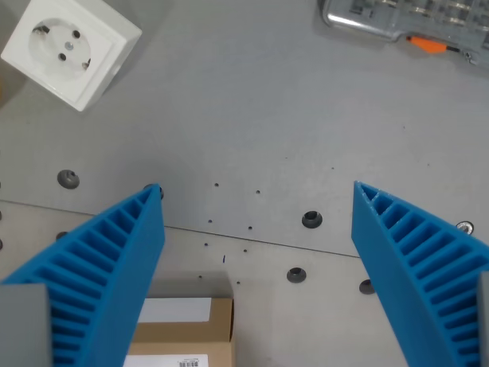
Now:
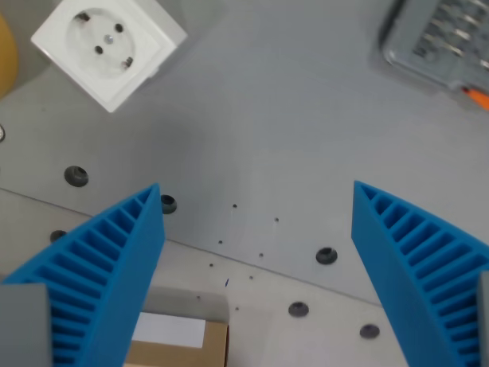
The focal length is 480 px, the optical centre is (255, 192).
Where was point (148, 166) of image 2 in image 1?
[130, 159]
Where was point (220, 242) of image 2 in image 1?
[209, 221]
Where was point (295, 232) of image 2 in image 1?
[277, 201]
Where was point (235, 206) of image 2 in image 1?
[216, 185]
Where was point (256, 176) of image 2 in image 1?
[230, 153]
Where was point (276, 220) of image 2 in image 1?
[258, 192]
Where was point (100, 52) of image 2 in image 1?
[64, 58]
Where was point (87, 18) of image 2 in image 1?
[47, 30]
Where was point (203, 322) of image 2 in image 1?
[209, 299]
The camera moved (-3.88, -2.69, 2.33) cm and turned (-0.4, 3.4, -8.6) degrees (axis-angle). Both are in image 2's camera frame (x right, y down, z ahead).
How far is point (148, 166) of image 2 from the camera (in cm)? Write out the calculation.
Same point in image 1: (130, 159)
Lens distortion: small
Corrected for the turn = (130, 159) rotated by (0.4, -3.4, 8.6) degrees = (106, 134)
Shift in x = 106 - 148 = -42 px
Pixels from centre = 106 - 255 = -149 px
Depth = (focal length · move right - pixels from centre · move ahead) / shift = (480 · (-3.88) - (-149) · 2.33) / (-42) = (-1862.4 - (-347.17)) / (-42) = -1515.23 / (-42) = 36.1 cm
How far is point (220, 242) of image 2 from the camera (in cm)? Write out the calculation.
Same point in image 1: (209, 221)
Lens distortion: small
Corrected for the turn = (209, 221) rotated by (0.4, -3.4, 8.6) degrees = (177, 208)
Shift in x = 177 - 220 = -43 px
Pixels from centre = 177 - 255 = -78 px
Depth = (focal length · move right - pixels from centre · move ahead) / shift = (480 · (-3.88) - (-78) · 2.33) / (-43) = (-1862.4 - (-181.74)) / (-43) = -1680.66 / (-43) = 39.1 cm
